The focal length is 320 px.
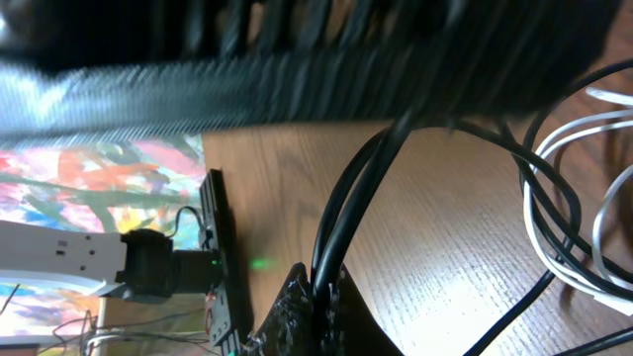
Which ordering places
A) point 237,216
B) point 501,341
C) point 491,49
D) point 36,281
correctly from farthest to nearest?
point 237,216
point 36,281
point 501,341
point 491,49

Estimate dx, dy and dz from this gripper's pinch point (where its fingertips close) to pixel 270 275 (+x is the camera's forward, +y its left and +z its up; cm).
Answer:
(32.2, 5.6, -9.4)

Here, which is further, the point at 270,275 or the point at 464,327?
the point at 270,275

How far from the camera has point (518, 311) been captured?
0.192 m

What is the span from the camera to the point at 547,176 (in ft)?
0.617

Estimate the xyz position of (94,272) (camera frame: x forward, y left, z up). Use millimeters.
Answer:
(374, 258, -113)

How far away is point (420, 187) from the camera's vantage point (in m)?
0.263

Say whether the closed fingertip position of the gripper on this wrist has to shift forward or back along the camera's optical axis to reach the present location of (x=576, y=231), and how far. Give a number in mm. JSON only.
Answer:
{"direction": "forward", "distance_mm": 80}

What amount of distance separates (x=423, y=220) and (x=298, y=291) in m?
0.202

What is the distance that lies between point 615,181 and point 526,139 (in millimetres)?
49

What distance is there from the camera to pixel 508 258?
0.663 ft

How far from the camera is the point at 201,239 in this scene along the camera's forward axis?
537 mm

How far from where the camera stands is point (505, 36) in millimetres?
32

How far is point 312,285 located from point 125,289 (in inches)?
16.08

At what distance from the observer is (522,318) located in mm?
190

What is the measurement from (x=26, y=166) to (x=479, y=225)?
3.800 ft

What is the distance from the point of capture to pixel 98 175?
0.999 m

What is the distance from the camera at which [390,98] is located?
36mm

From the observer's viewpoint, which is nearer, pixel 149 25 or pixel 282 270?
pixel 149 25

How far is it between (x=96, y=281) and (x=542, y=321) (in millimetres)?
431

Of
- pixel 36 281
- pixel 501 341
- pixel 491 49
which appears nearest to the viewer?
pixel 491 49

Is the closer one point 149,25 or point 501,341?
point 149,25

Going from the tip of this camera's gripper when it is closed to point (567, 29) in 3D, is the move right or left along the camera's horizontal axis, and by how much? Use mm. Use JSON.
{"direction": "right", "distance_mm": 25}

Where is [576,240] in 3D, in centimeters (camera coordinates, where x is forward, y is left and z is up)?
(17.2, -14.2, -3.5)

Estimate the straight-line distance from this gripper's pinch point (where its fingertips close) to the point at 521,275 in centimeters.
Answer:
16.4

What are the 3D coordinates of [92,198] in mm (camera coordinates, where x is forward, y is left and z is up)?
(1054, 732, -73)

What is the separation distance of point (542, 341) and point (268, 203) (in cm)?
34.1
